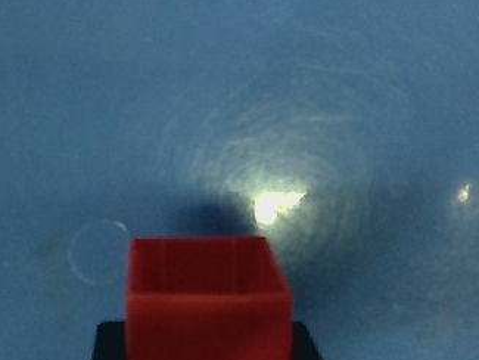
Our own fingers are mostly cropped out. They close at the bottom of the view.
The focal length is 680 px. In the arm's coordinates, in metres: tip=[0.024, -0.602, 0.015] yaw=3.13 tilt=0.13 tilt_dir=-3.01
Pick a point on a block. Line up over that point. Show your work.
Block: pixel (207, 340)
Where the gripper would land: (208, 358)
Error right in the picture ≈ -0.005 m
Error up in the picture ≈ 0.016 m
Picture right, in the arm's axes = (cos(yaw), sin(yaw)) = (cos(3.13), sin(3.13)) = (-1.000, 0.012)
Picture up, in the arm's axes = (-sin(yaw), cos(yaw)) = (-0.012, -1.000)
Move = error right × picture right + error up × picture up = -0.005 × (-1.000, 0.012) + 0.016 × (-0.012, -1.000) = (0.005, -0.016) m
Target = tip + move = (0.024, -0.602) + (0.005, -0.016) = (0.029, -0.618) m
Distance to move = √(0.005² + (-0.016)²) = 0.017 m
Lined up before moving (within 0.02 m)? 0.017 < 0.02, so yes
